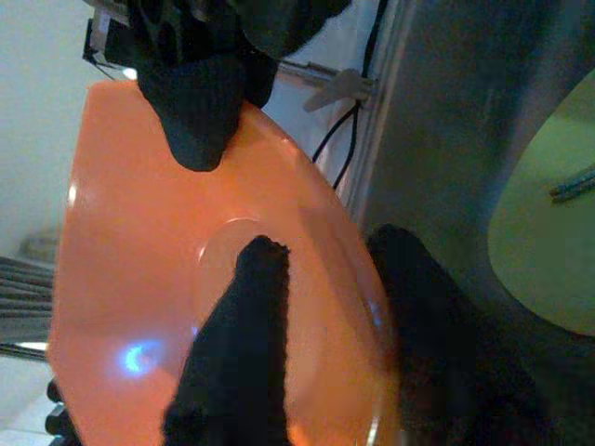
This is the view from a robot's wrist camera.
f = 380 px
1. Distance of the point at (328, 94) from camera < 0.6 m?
Yes.
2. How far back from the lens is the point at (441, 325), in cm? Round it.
6
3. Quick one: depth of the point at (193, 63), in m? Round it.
0.09
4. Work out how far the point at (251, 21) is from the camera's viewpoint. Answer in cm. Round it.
7
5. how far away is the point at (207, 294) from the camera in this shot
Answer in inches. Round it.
8
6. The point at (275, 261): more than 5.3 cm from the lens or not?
Yes.
